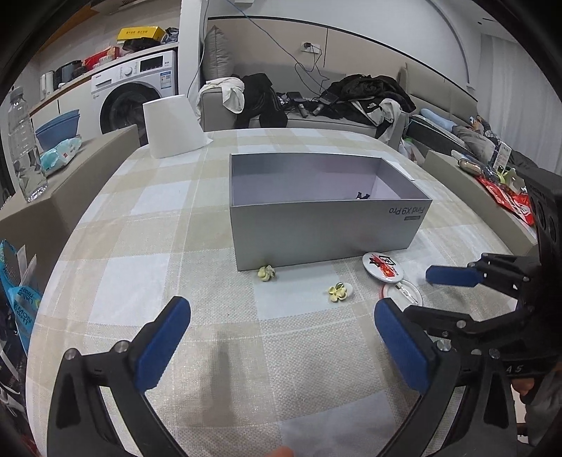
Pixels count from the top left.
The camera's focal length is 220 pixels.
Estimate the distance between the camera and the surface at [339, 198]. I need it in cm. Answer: 26.3
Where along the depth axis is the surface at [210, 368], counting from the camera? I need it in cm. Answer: 11.3
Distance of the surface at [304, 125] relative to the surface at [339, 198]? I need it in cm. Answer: 102.9
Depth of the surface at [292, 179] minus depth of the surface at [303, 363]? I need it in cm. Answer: 11.2
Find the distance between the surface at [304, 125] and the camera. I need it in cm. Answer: 110.1
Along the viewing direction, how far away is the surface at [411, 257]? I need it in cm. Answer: 20.0
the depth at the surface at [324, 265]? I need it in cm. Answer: 18.5
